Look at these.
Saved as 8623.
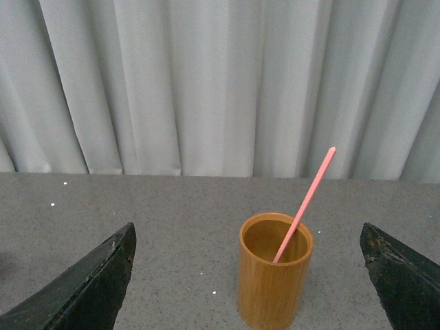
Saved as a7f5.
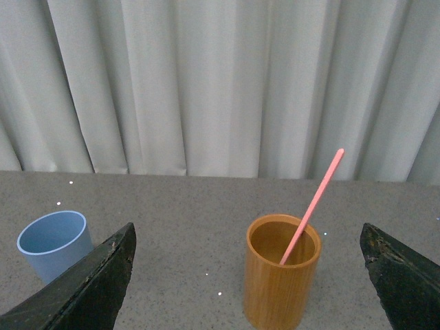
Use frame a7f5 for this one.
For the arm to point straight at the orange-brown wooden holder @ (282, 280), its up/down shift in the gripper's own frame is 6.8 inches down.
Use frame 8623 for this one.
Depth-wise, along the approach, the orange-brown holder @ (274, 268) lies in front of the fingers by 4.6 inches.
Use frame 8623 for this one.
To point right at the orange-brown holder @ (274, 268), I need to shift 1.9 inches to the right and 6.4 inches down.
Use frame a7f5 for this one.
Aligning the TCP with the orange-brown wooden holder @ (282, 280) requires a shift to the right.
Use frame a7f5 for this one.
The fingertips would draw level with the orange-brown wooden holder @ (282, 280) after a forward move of 4.4 inches.
